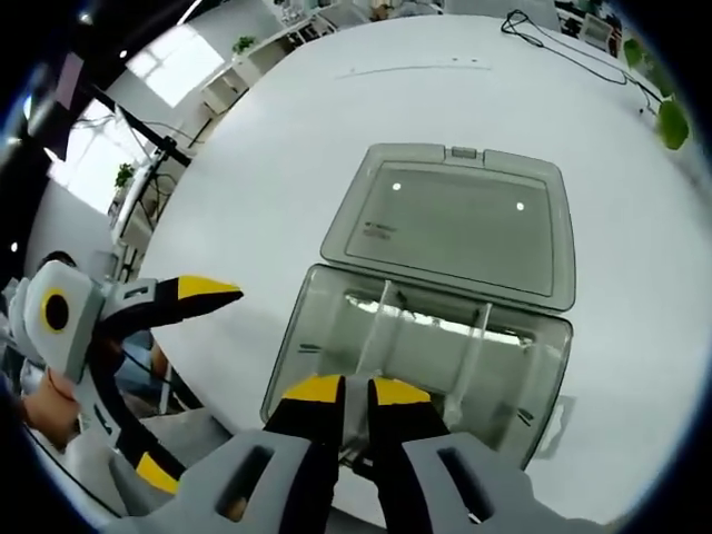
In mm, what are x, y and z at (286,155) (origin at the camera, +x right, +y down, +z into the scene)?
(-98, -164, 291)

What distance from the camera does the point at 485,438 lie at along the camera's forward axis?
0.360 feet

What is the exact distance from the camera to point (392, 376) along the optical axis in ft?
0.495

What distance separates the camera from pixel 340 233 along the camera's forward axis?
166mm

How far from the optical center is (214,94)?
2.654m

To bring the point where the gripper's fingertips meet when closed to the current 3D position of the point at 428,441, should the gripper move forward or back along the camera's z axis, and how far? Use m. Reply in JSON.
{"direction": "back", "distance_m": 0.071}

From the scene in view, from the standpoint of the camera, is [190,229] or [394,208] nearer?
[394,208]

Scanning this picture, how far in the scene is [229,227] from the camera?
0.286 meters

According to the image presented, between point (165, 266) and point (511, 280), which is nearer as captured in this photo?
point (511, 280)

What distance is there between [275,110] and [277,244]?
35.1 cm

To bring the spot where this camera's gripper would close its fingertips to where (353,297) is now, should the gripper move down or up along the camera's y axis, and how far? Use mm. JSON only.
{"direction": "up", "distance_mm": 42}

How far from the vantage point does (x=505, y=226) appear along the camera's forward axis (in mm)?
132

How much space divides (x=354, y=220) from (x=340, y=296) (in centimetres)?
5.9

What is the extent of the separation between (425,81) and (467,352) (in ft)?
1.140

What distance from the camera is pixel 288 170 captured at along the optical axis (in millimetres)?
274

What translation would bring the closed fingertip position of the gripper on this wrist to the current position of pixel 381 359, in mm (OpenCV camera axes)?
(13, -1, 30)

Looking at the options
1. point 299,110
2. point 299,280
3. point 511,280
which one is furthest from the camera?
point 299,110

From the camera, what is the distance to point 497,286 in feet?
0.383

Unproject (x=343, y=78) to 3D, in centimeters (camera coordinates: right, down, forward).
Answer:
(-2.5, -36.7, 33.4)

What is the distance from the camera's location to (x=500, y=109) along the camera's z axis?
187 millimetres

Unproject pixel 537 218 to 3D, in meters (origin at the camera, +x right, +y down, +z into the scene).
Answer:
(0.124, -0.037, 0.123)

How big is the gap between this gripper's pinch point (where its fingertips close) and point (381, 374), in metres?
0.032

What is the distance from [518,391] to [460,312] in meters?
0.071

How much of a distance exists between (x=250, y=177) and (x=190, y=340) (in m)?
0.252

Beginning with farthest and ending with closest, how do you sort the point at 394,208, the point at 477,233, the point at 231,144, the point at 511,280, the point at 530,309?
the point at 231,144 > the point at 394,208 > the point at 477,233 > the point at 511,280 > the point at 530,309

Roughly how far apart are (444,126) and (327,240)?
0.183 metres
